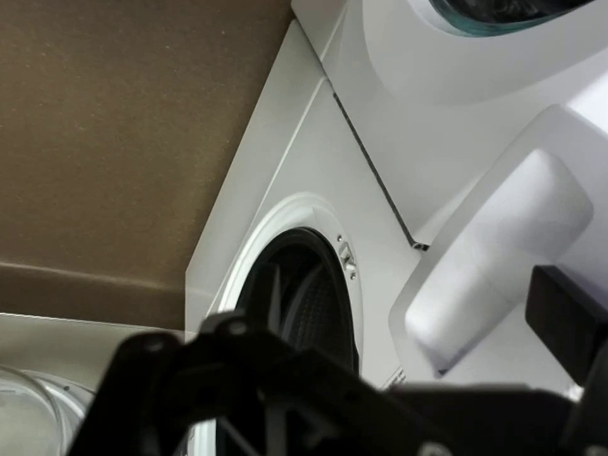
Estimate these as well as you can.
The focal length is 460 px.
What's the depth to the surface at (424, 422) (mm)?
76

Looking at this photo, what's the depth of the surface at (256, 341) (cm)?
11.1

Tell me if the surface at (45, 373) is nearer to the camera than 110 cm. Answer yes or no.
Yes.

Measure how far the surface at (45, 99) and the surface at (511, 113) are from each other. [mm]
825

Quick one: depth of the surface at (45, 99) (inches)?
32.7

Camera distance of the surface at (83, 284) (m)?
1.076

